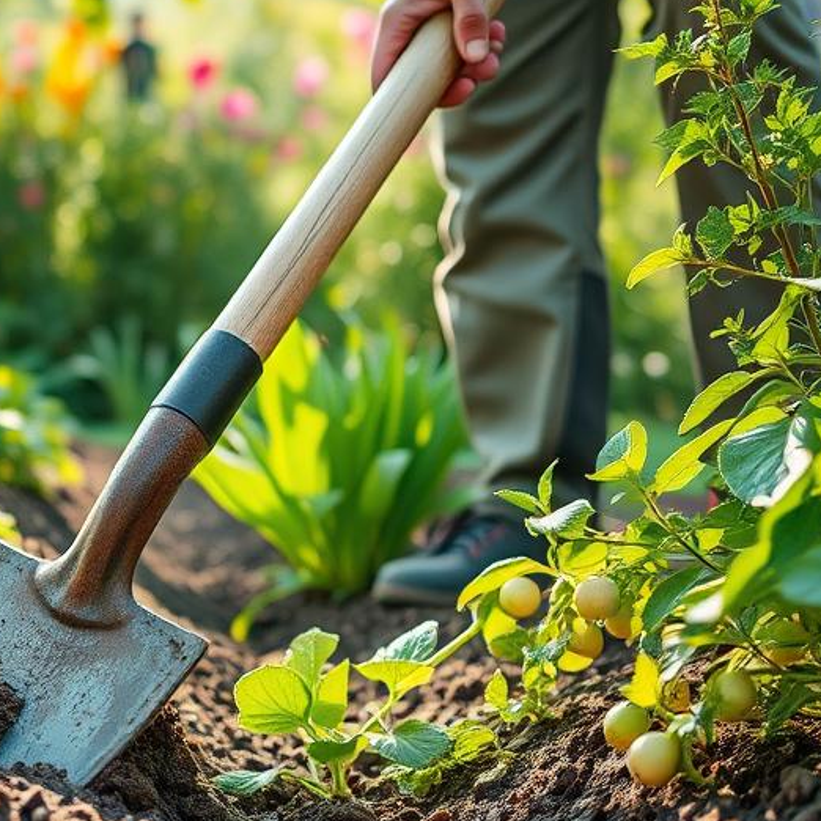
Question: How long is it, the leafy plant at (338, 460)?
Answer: about 0.41 metres

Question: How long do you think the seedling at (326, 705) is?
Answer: about 0.23 metres

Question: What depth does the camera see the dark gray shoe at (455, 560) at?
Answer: about 2.61 metres

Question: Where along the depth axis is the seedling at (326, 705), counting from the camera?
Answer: about 2.04 metres

